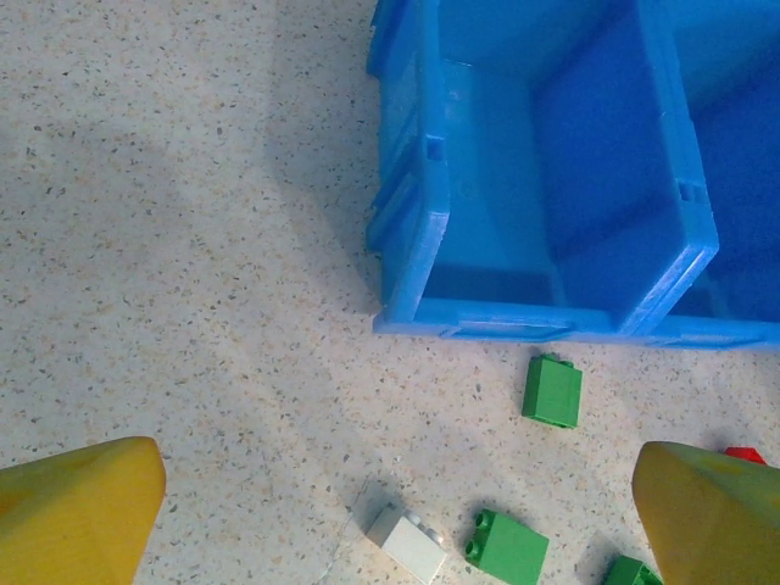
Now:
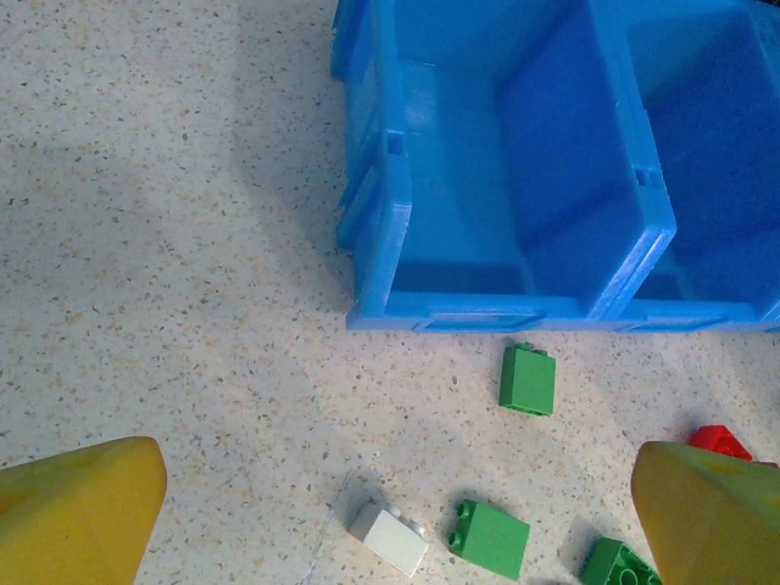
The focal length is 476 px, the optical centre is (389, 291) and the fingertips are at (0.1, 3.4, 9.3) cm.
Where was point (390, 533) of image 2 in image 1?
[408, 539]
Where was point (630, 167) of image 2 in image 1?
[673, 180]
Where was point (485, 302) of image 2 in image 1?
[514, 312]
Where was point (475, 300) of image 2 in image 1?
[505, 309]
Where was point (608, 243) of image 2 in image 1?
[646, 257]
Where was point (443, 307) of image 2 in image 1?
[472, 315]
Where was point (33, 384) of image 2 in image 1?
[64, 372]
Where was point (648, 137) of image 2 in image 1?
[694, 150]
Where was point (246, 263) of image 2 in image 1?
[275, 261]
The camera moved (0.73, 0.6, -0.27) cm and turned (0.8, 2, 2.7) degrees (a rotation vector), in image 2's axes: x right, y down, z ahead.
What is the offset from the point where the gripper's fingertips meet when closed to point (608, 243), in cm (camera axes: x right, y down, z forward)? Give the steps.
Same point in image 1: (646, 257)
Lens distortion: small, but there's too little parallax to triangulate reliably
Estimated depth ≈ 27.0 cm
Right of the camera = (x - centre x) · depth / focal length = (608 - 389) · 27.0 / 476 = 12.4 cm
Down from the camera = (y - centre y) · depth / focal length = (243 - 291) · 27.0 / 476 = -2.7 cm
From the fingertips = (right, down, depth) - fingertips = (12.4, -2.7, 27.0) - (0.1, 3.4, 9.3) = (12.3, -6.1, 17.7) cm
Between the fingers? no
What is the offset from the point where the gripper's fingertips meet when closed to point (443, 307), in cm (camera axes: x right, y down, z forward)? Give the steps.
Same point in image 1: (472, 315)
Lens distortion: small, but there's too little parallax to triangulate reliably
Estimated depth ≈ 26.0 cm
Right of the camera = (x - centre x) · depth / focal length = (443 - 389) · 26.0 / 476 = 2.9 cm
Down from the camera = (y - centre y) · depth / focal length = (307 - 291) · 26.0 / 476 = 0.9 cm
From the fingertips = (right, down, depth) - fingertips = (2.9, 0.9, 26.0) - (0.1, 3.4, 9.3) = (2.8, -2.5, 16.7) cm
Between the fingers? no
